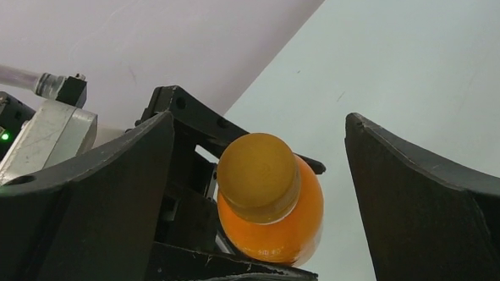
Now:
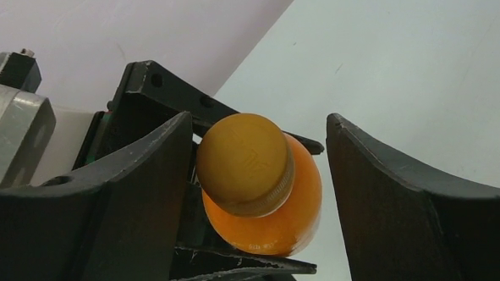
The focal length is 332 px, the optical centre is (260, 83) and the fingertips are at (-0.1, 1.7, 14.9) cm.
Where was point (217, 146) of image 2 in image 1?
[235, 160]
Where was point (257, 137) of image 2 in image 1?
[268, 150]
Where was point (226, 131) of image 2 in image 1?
[242, 148]
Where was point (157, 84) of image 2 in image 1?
[181, 106]
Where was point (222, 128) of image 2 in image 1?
[239, 145]
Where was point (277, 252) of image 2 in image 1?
[283, 260]
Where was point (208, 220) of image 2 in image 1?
[221, 227]
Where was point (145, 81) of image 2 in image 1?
[171, 103]
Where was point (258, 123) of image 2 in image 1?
[271, 142]
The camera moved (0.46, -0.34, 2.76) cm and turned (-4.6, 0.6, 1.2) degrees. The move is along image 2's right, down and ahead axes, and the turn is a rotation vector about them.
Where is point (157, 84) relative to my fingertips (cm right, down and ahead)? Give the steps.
In image 1: (181, 106)
Lens distortion: small
With the camera's turn undone = (181, 106) rotated by (4.6, -0.6, -1.2) degrees = (178, 81)
Shift in x = 178 - 157 = 21 px
Pixels from centre = 178 - 260 = -82 px
Depth = (focal length * move right - pixels from centre * move ahead) / shift = (332 * 0.46 - (-82) * 2.76) / 21 = (152.72 - (-226.32)) / 21 = 379.04 / 21 = 18.0 cm
Right of the camera = (x - centre x) * depth / focal length = (157 - 260) * 18.0 / 332 = -5.6 cm
Down from the camera = (y - centre y) * depth / focal length = (84 - 83) * 18.0 / 332 = 0.1 cm
Offset = (right, down, depth) - fingertips = (-5.6, 0.1, 18.0) - (-0.1, 1.7, 14.9) = (-5.5, -1.6, 3.1) cm
Would the fingertips close on that exact spot? no
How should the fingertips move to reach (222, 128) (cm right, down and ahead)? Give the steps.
In image 1: (239, 145)
Lens distortion: small
With the camera's turn undone = (239, 145) rotated by (4.6, -0.6, -1.2) degrees = (237, 118)
Shift in x = 237 - 222 = 15 px
Pixels from centre = 237 - 260 = -23 px
Depth = (focal length * move right - pixels from centre * move ahead) / shift = (332 * 0.46 - (-23) * 2.76) / 15 = (152.72 - (-63.48)) / 15 = 216.2 / 15 = 14.4 cm
Right of the camera = (x - centre x) * depth / focal length = (222 - 260) * 14.4 / 332 = -1.6 cm
Down from the camera = (y - centre y) * depth / focal length = (128 - 83) * 14.4 / 332 = 2.0 cm
Offset = (right, down, depth) - fingertips = (-1.6, 2.0, 14.4) - (-0.1, 1.7, 14.9) = (-1.5, 0.3, -0.5) cm
Would the fingertips close on that exact spot? yes
